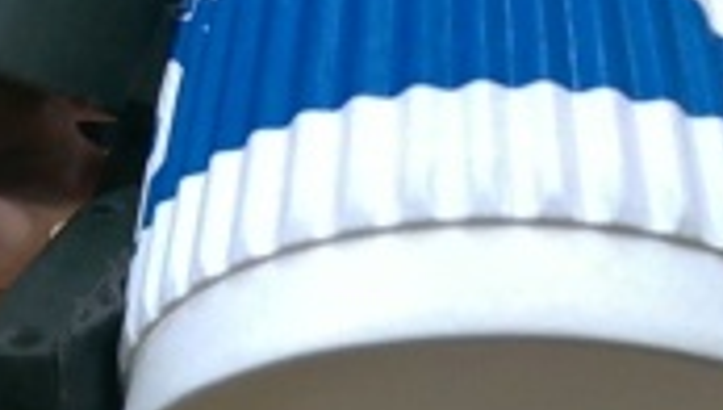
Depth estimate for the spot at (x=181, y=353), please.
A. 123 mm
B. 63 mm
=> B
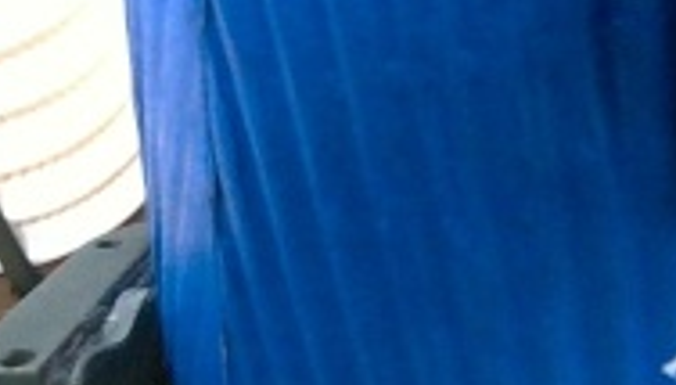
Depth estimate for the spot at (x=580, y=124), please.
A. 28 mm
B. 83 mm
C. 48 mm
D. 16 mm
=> C
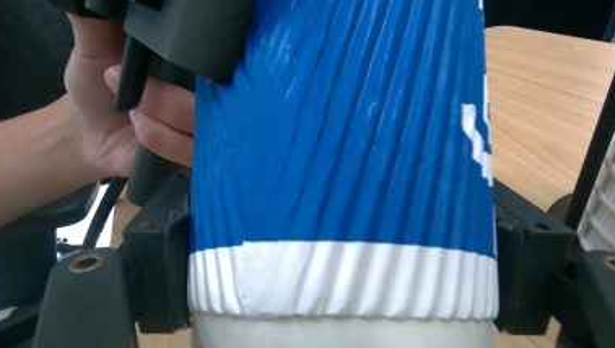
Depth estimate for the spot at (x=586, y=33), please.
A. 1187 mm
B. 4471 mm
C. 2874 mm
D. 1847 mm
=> A
